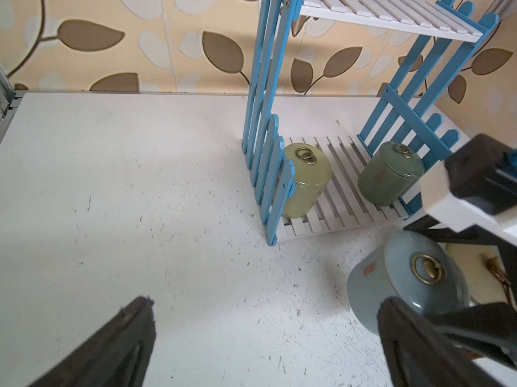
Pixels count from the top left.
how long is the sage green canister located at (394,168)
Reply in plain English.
End to end, the sage green canister located at (394,168) spans about 4.2 inches.
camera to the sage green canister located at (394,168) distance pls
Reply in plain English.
The range from the camera to the sage green canister located at (394,168) is 15.1 inches.
